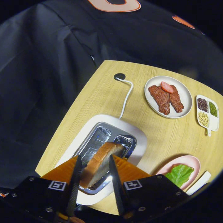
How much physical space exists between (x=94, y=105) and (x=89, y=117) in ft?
0.198

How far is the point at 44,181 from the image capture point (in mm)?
51

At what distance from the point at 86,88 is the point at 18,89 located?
0.466 m

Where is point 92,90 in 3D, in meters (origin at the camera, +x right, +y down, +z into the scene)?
(-0.088, -0.112, 0.465)

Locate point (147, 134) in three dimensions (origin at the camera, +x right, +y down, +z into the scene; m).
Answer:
(0.124, 0.086, 0.318)

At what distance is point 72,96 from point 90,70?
33.0 centimetres

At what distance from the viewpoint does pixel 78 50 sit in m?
0.641

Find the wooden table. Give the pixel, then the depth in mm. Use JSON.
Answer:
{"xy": [161, 136], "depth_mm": 305}

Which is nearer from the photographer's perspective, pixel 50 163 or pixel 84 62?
pixel 50 163

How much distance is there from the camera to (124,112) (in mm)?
375

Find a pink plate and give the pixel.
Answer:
(191, 161)

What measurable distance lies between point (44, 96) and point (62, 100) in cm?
19.5

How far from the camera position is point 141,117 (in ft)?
1.157

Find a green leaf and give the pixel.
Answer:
(179, 174)

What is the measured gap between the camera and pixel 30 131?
0.574 meters

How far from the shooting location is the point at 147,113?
355 millimetres

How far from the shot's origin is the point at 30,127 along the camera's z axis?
1.861ft

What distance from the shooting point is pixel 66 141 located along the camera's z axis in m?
0.370

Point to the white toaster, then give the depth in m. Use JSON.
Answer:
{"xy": [139, 139], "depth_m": 0.159}

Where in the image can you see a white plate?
(183, 93)

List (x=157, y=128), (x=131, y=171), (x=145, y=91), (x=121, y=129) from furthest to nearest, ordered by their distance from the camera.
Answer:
(x=145, y=91) → (x=157, y=128) → (x=121, y=129) → (x=131, y=171)
